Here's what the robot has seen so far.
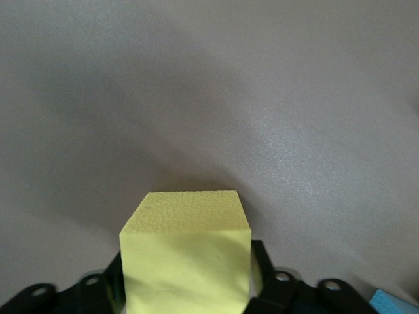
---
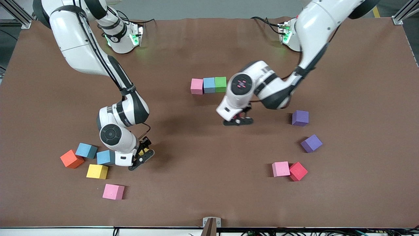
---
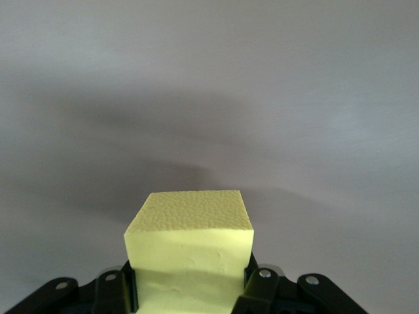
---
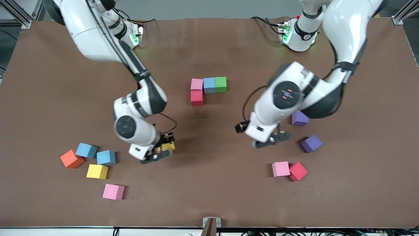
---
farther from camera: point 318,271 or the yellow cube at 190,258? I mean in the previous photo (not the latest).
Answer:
point 318,271
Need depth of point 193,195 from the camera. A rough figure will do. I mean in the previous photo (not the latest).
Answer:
16 cm
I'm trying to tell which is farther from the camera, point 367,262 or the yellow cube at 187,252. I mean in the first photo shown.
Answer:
point 367,262
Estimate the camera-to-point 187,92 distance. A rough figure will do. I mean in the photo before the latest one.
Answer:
23 cm
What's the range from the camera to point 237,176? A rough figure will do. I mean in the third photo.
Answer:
23 cm
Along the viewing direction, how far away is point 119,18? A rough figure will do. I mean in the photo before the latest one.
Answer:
22 cm
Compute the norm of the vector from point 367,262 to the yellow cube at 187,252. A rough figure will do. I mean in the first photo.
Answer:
15 cm
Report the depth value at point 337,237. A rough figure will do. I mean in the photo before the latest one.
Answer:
23 cm
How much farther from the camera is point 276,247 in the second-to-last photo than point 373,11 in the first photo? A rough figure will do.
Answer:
9 cm
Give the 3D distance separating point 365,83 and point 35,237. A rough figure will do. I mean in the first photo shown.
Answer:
24 cm
